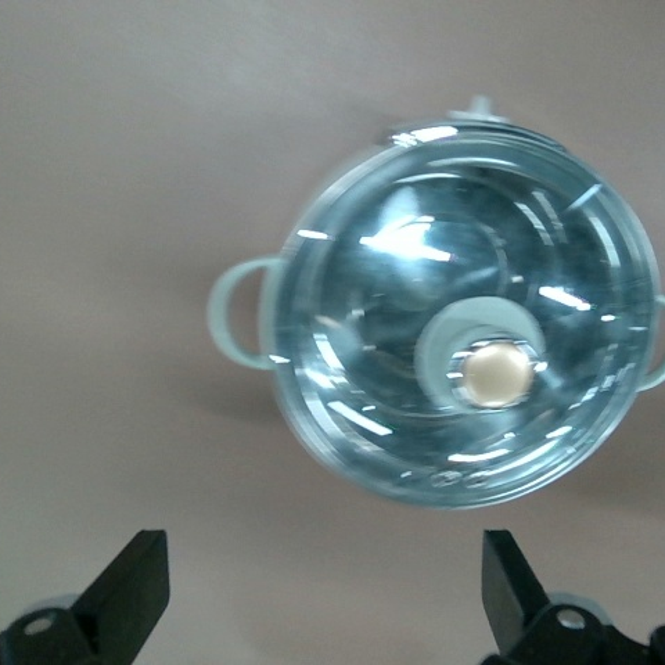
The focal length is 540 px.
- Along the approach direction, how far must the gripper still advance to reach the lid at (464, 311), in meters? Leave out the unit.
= 0.130
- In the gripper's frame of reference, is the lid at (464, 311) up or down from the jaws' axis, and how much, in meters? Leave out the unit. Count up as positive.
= 0.066
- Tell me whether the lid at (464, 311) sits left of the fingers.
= no
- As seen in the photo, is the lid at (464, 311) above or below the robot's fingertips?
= above
